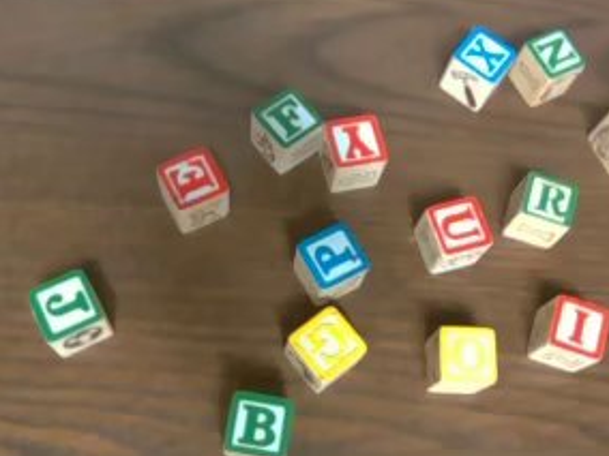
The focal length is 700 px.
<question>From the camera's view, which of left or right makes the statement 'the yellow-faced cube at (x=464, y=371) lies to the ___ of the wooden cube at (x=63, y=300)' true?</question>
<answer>Right.</answer>
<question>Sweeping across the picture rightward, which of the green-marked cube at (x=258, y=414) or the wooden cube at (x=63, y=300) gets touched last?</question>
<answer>The green-marked cube.</answer>
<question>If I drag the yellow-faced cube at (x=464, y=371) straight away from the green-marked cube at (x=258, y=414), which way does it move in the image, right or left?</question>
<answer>Right.</answer>
